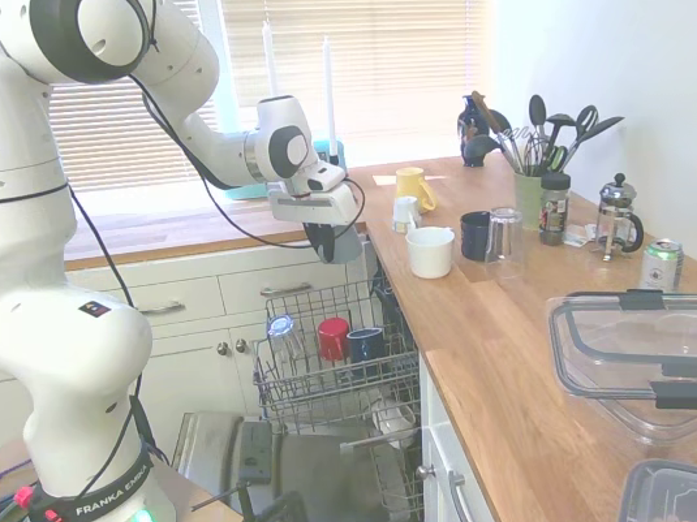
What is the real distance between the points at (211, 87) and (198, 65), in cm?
4.0
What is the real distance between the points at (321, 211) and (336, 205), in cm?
5.3
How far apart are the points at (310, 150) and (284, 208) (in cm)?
15.6
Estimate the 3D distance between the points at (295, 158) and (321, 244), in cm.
25.0
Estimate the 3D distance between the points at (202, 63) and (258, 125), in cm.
21.5
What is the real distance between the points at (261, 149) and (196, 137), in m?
0.10
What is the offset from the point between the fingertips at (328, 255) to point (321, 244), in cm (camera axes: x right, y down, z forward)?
-1.4, -2.5, -1.7
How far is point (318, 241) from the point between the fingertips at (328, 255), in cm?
4.4
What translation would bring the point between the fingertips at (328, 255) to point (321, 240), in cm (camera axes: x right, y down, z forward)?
-1.2, -3.4, -3.3
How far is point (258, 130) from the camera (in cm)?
86.6
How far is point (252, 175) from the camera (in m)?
0.88
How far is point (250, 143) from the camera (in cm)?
85.5
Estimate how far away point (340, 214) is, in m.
0.98
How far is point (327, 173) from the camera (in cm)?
96.5
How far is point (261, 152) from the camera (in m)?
0.85
